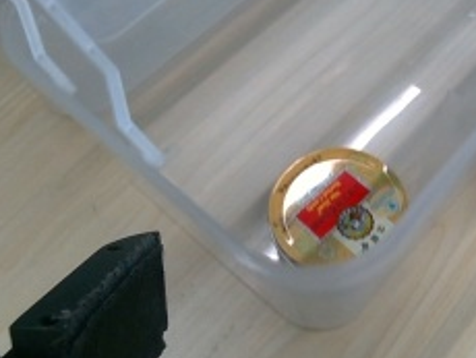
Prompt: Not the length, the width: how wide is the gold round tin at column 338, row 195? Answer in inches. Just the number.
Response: 3

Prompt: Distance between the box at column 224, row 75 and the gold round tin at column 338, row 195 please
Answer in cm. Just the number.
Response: 12

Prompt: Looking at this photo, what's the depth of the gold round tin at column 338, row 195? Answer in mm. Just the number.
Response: 237

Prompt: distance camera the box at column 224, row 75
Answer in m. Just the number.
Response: 0.30

